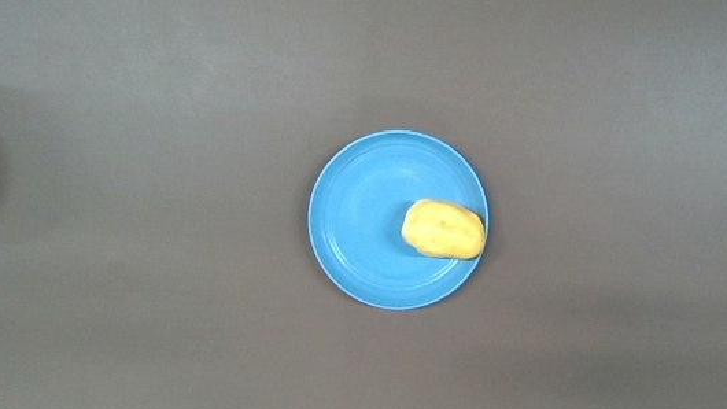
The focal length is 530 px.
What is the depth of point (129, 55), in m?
0.575
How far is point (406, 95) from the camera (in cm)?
58.4
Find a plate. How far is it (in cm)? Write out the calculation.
Location: (365, 229)
Edge pixels: (398, 131), (398, 309)
Size in pixels = 309 - 131 = 178 px
Real size: about 20.0 cm
Depth = focal length * real size / size in pixels = 530 * 20.0 / 178 = 59.6 cm
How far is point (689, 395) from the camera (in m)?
0.650
